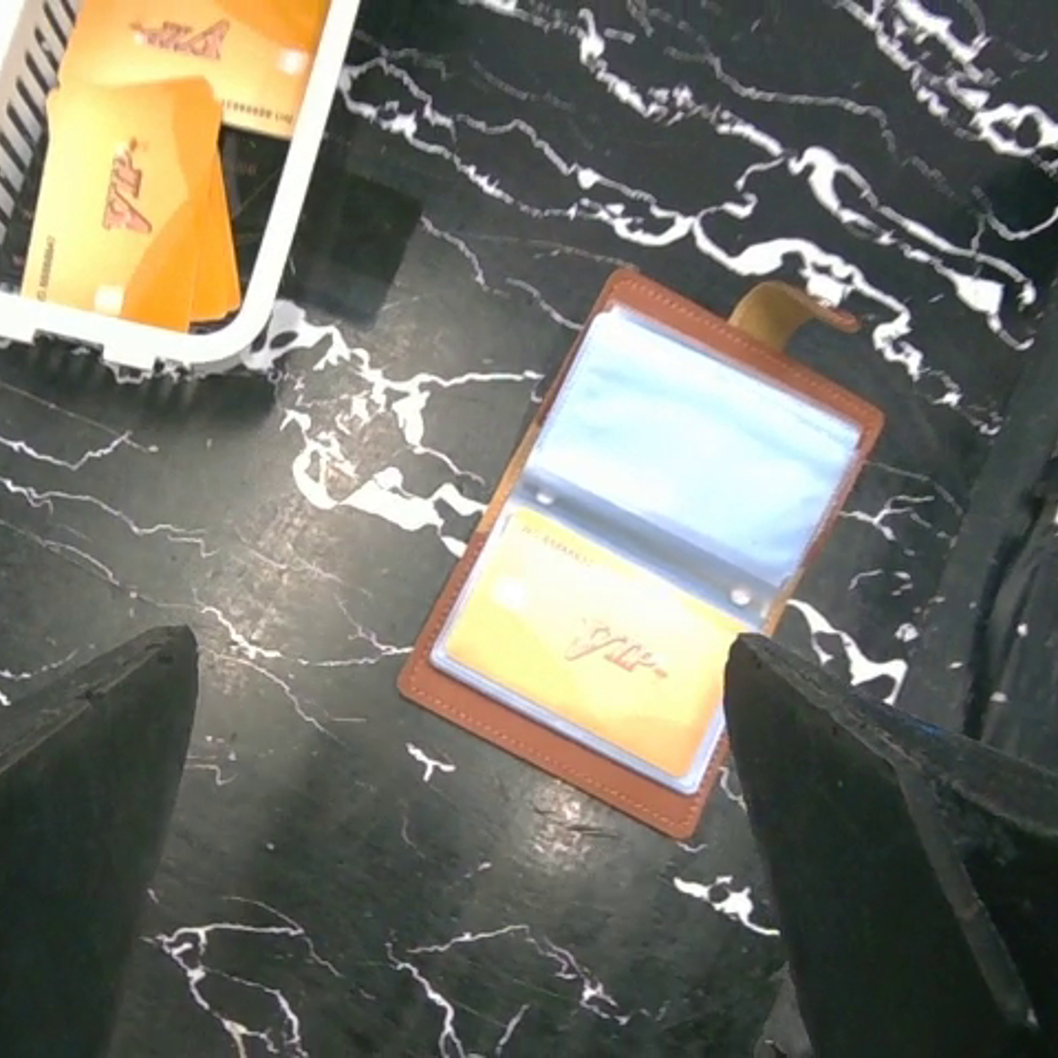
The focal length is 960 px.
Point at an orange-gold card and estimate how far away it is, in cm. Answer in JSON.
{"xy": [594, 644], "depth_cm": 30.3}
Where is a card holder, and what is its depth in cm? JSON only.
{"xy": [691, 452], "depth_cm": 30.8}
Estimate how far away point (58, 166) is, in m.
0.312
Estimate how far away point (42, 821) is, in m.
0.098
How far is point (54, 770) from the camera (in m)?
0.100
